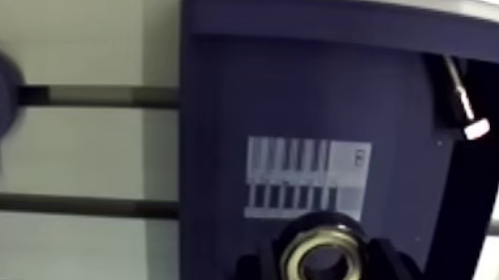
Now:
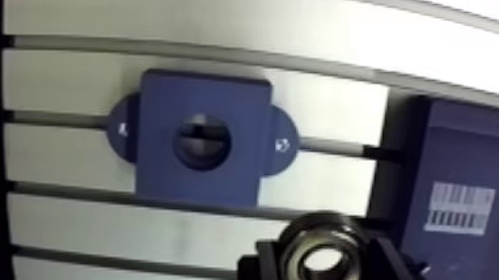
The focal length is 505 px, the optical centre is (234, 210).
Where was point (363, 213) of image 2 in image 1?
[141, 196]
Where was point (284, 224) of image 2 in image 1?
[36, 216]
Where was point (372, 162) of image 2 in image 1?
[137, 113]
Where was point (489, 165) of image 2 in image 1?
[352, 101]
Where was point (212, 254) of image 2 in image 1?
out of view
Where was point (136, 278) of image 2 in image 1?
out of view
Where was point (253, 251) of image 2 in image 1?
[3, 256]
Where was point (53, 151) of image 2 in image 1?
out of view
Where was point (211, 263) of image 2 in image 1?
out of view
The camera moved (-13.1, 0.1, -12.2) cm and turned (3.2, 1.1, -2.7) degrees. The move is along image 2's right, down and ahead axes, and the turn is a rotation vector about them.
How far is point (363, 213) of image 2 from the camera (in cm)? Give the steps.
In image 1: (141, 196)
Lens distortion: small
Corrected for the turn = (141, 196) rotated by (-3.2, -1.1, 2.7) degrees = (131, 220)
Parallax in x = 131 - 363 = -232 px
Pixels from centre = 131 - 234 = -103 px
Depth = (focal length · move right - pixels from centre · move ahead) / parallax = (505 · (-13.1) - (-103) · (-12.2)) / (-232) = (-6615.5 - 1256.6) / (-232) = -7872.1 / (-232) = 33.9 cm
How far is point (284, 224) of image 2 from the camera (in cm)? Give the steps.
In image 1: (36, 216)
Lens distortion: too large to triangulate
Depth by eye ≈ 33.7 cm
